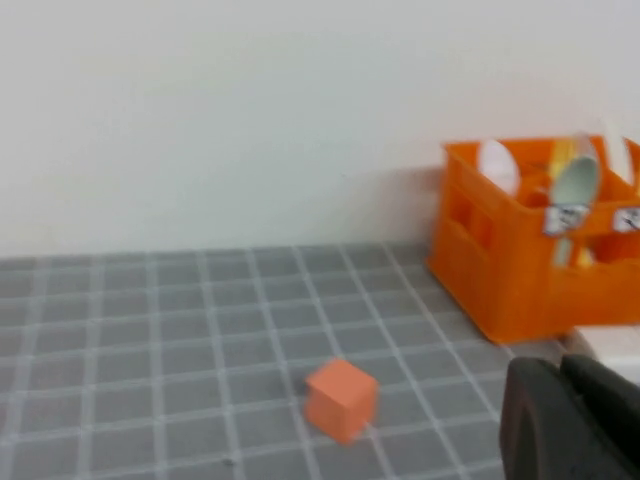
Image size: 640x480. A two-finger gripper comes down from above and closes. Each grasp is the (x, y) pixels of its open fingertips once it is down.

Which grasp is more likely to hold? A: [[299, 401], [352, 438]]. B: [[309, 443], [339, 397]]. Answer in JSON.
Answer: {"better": "A", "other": "finger_hits_object"}

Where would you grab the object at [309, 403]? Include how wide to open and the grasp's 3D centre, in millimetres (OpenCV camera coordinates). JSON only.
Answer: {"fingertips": [[296, 396], [367, 436]], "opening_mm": 63, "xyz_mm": [10, 124, 450]}

